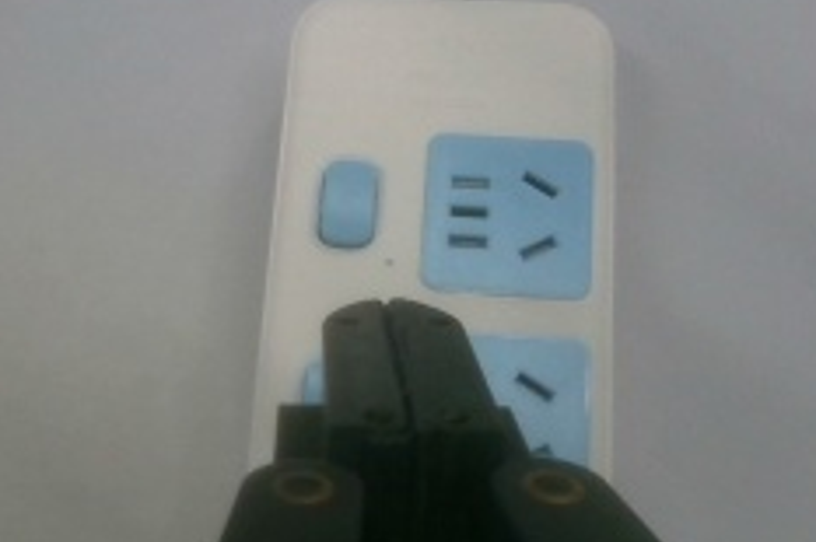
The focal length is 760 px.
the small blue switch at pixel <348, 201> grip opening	0.5in
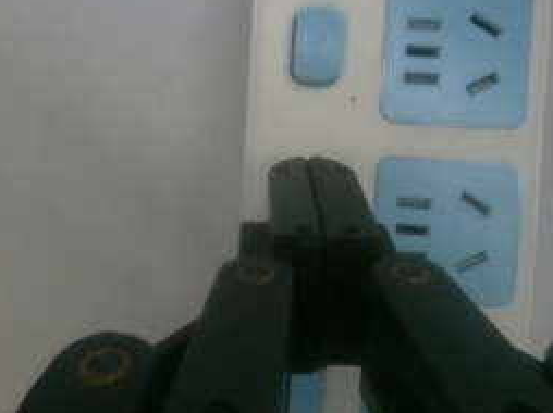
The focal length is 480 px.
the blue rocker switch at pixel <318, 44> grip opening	0.5in
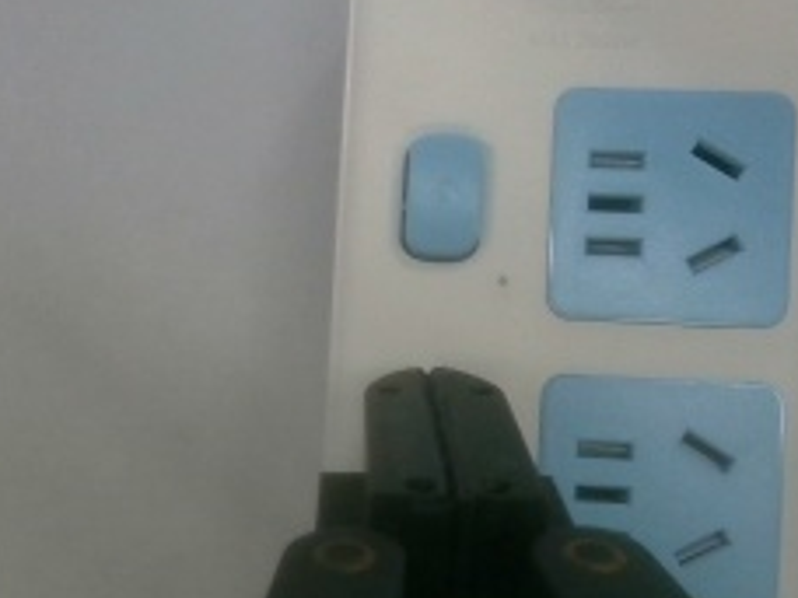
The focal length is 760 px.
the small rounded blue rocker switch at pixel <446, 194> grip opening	0.5in
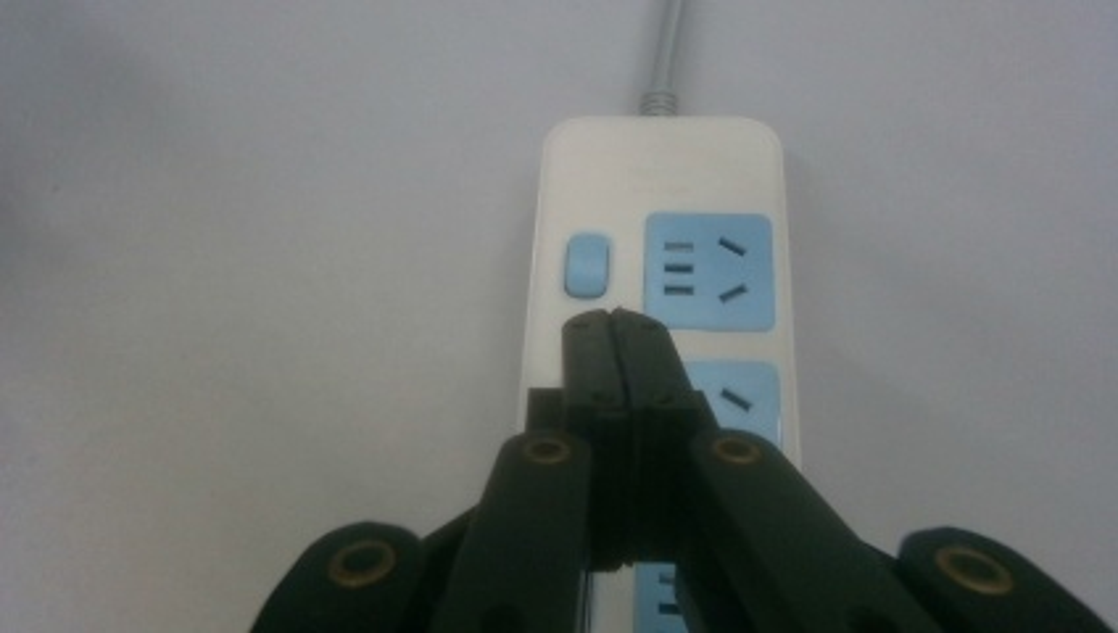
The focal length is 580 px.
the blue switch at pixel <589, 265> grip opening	0.5in
